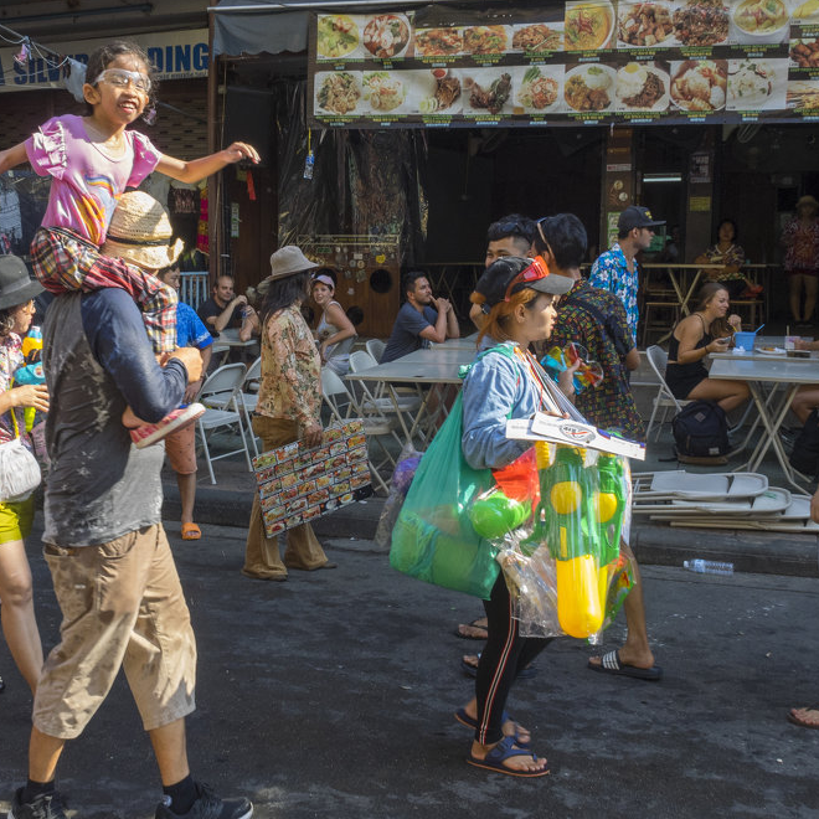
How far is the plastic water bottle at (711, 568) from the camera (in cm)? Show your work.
Edges: (683, 564), (733, 569)
Physical span ~ 29.3 cm
Apparent span = sqrt((733 - 683)**2 + (569 - 564)**2) = 50 px
Focal length ~ 1060 px
Depth = focal length * physical span / apparent span = 1060 * 29.3 / 50 = 621.2 cm
